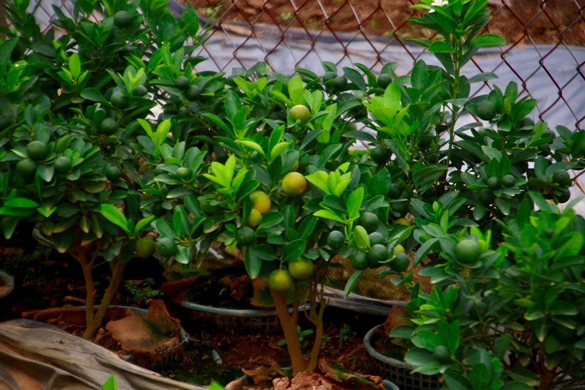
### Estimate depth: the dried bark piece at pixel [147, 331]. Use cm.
149.4 cm

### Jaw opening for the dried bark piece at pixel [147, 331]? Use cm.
9.6 cm

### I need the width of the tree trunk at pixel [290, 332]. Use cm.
1.8 cm

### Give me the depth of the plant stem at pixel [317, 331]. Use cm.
134.1 cm

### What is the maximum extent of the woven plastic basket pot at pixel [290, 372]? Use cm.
24.2 cm

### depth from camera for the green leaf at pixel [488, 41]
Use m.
1.268 m

